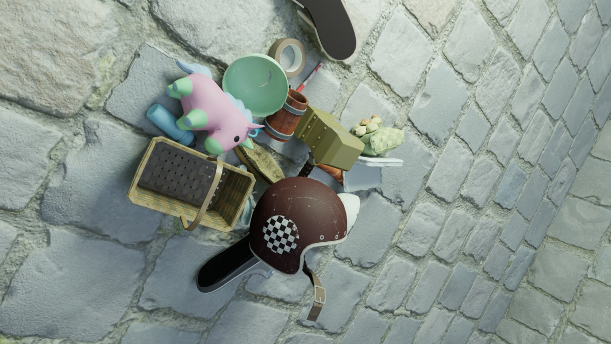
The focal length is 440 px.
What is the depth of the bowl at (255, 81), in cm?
101.1
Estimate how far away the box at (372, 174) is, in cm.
132.8
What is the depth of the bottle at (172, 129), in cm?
96.1
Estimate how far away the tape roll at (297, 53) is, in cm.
108.4
